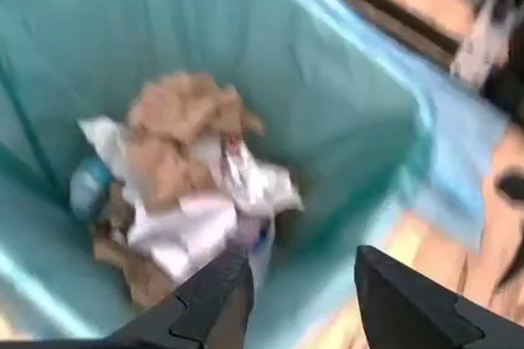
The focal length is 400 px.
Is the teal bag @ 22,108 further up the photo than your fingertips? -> Yes.
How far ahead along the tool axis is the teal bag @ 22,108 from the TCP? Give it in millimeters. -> I'd say 157 mm.
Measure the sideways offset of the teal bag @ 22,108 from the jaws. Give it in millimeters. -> It's 169 mm left.
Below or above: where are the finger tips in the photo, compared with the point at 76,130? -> The finger tips appear below the point at 76,130 in the photo.
